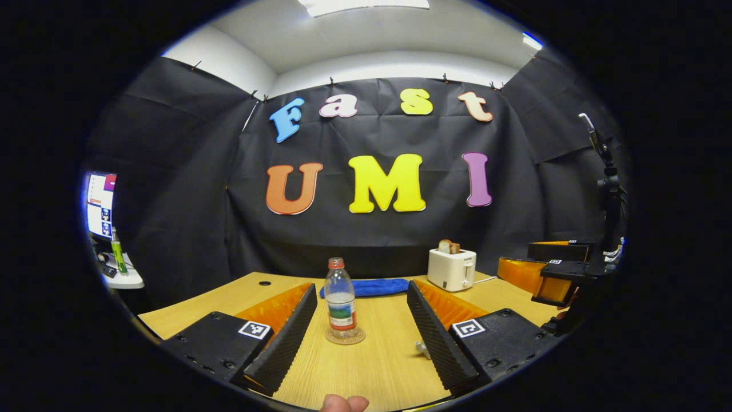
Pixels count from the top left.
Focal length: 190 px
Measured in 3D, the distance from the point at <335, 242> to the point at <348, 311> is 45.1 centimeters.
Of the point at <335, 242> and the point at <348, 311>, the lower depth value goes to the point at <348, 311>.
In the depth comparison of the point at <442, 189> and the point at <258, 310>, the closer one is the point at <258, 310>.
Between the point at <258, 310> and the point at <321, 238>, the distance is 67.3 centimeters.
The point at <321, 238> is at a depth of 74.7 centimeters.
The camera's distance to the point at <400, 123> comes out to 81.2 centimeters.
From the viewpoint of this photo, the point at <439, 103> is 81.4 centimeters away.
